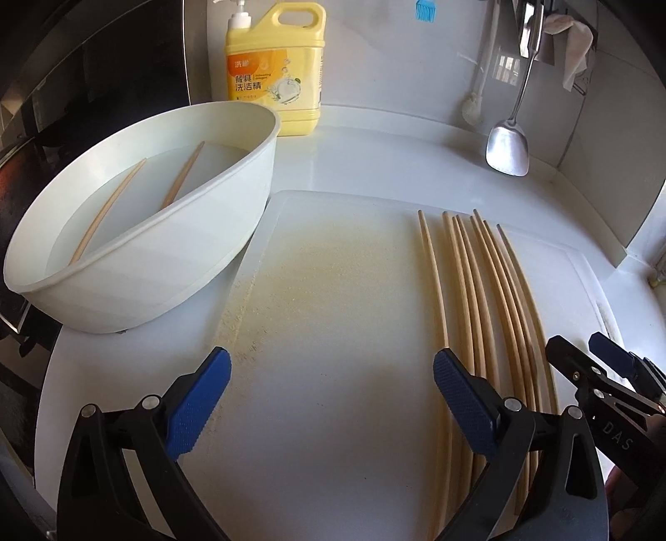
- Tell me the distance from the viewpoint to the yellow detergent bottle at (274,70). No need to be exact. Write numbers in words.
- twenty-five centimetres
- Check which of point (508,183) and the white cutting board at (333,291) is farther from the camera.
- point (508,183)
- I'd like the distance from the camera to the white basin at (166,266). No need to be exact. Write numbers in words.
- eleven centimetres
